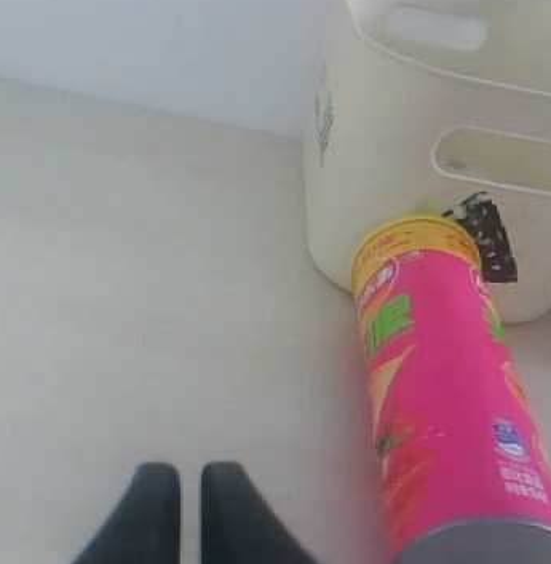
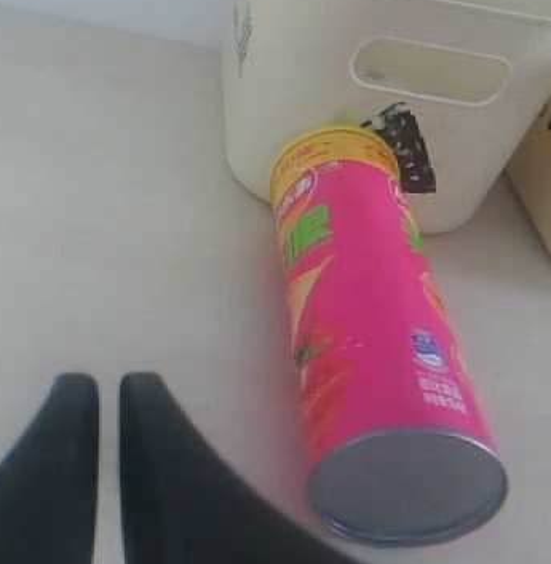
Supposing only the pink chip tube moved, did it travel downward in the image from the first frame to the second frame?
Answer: No
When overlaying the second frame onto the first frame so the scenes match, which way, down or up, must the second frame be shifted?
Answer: Down
